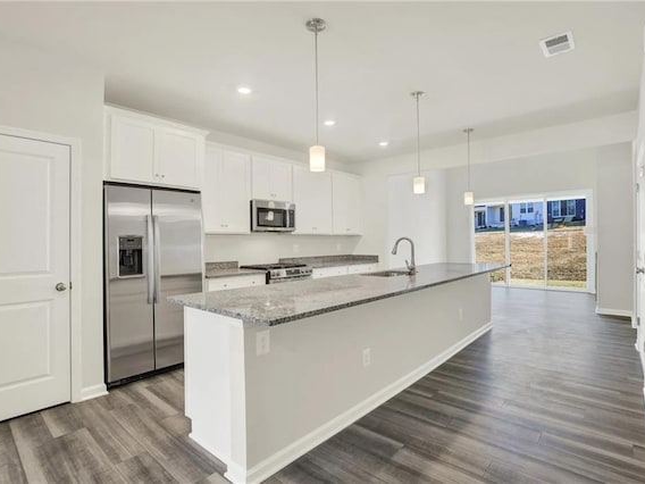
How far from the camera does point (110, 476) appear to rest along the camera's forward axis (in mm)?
1936

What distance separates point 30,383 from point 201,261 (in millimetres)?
1681

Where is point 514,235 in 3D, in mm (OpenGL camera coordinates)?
(4837, 158, -9464)

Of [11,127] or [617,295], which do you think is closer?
[11,127]

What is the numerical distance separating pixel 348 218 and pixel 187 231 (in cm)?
336

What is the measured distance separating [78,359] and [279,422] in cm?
191

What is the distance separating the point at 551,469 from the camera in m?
2.02

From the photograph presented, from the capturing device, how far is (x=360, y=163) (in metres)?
6.92

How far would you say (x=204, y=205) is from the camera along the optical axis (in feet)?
14.2

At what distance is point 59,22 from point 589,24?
3.58 metres

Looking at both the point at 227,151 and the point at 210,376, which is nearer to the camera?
the point at 210,376

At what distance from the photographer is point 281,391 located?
81.6 inches

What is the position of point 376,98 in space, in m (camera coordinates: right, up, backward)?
(0.55, 1.48, -3.83)

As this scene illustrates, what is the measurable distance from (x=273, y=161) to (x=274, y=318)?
3856 mm

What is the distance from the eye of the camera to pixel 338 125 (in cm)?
472

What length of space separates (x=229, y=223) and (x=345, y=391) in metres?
2.81

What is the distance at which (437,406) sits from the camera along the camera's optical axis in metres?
2.77

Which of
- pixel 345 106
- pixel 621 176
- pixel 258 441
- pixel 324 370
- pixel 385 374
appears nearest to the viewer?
pixel 258 441

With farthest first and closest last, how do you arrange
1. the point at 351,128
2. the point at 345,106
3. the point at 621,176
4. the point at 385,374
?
the point at 621,176
the point at 351,128
the point at 345,106
the point at 385,374

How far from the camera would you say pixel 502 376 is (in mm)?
3354

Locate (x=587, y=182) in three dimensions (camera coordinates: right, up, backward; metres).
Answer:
(5.82, 1.31, -8.32)

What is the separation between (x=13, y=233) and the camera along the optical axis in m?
2.61

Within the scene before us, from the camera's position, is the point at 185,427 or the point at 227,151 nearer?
the point at 185,427
